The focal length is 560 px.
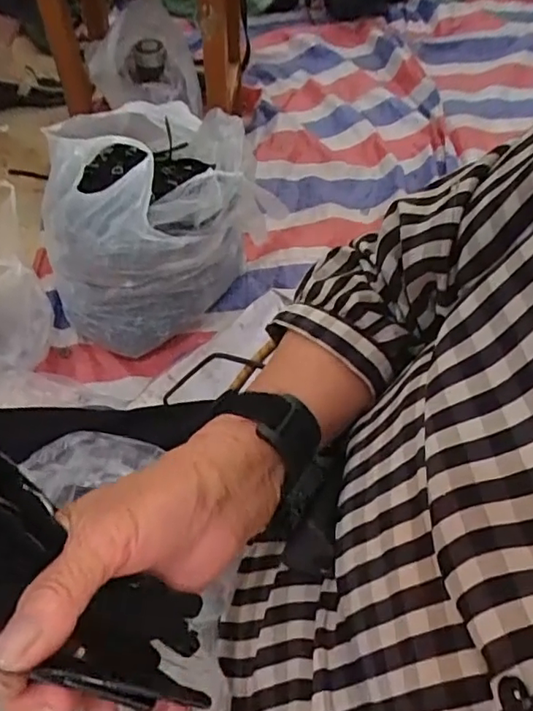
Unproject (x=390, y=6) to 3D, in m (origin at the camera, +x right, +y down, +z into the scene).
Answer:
(0.277, -0.776, 1.258)

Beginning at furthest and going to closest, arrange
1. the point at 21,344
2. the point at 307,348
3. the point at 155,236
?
the point at 21,344 > the point at 155,236 > the point at 307,348

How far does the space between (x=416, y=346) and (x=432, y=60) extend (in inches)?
45.38

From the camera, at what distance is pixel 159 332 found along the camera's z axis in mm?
888

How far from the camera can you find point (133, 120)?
882 millimetres

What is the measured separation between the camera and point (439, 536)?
0.690 feet

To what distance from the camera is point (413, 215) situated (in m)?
0.32

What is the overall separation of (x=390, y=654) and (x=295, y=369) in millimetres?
154

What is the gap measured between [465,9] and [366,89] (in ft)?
1.19

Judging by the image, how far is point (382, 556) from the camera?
0.814 ft

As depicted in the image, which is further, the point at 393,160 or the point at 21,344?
the point at 393,160

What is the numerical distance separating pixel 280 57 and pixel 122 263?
72.8cm

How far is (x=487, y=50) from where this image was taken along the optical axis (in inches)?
51.33

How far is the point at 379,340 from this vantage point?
1.086 ft

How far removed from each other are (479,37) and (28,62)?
39.82 inches

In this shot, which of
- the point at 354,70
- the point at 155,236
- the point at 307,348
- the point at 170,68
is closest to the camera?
the point at 307,348

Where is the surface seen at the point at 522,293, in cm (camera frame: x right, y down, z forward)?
(10.0, -2.4, 22.1)

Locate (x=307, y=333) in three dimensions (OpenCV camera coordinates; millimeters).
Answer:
(24, -13, 339)

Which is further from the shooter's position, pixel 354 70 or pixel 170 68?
pixel 354 70

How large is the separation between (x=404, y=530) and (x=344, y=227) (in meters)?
0.88

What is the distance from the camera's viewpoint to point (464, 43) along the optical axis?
1.27m

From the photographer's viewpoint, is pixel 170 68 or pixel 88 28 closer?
pixel 170 68

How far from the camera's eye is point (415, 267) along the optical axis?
0.30m
